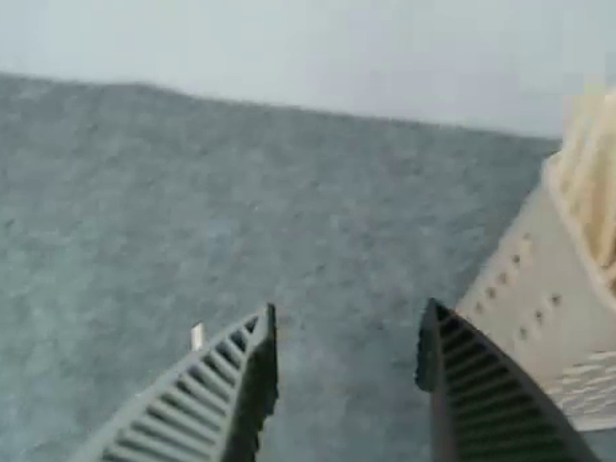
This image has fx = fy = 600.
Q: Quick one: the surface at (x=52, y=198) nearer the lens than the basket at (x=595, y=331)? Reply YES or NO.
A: NO.
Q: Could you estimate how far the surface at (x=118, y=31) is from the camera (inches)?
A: I'd estimate 15.4 inches.
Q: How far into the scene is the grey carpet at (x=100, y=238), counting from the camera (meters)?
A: It's 0.362 meters away.
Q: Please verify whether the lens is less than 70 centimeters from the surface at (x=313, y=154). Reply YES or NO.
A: YES.
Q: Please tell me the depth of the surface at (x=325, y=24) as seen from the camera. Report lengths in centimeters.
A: About 38.2 centimeters.
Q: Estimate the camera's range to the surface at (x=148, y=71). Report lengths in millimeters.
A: It's 419 millimeters away.
